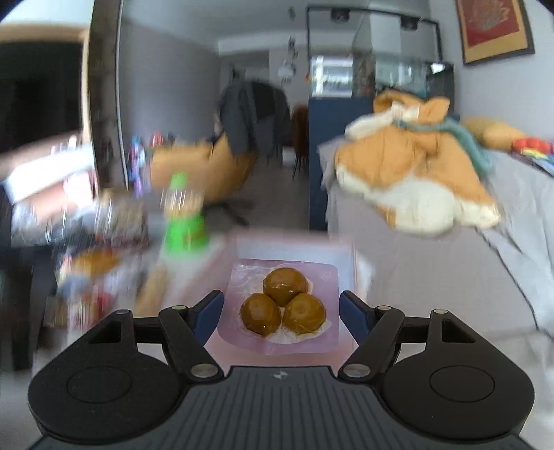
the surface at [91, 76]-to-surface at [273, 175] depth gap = 1.58 meters.
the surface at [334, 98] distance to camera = 1.35 meters.
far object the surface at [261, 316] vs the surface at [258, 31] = The surface at [258, 31].
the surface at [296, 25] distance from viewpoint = 3.39 meters.
